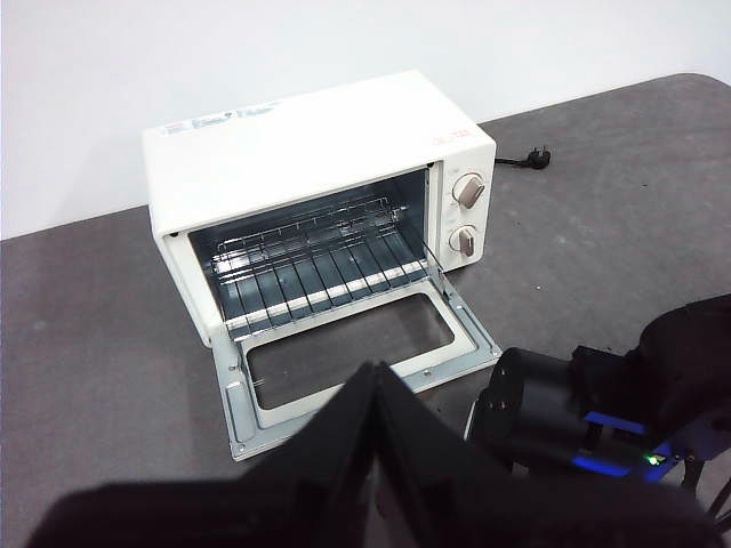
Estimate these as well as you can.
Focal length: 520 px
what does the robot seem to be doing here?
opening or closing the toaster oven door

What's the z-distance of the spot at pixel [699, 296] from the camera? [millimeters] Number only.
648

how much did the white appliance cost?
can't tell from the photo

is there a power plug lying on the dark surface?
yes, a black plug is lying on it.

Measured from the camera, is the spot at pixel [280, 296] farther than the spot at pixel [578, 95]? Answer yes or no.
no

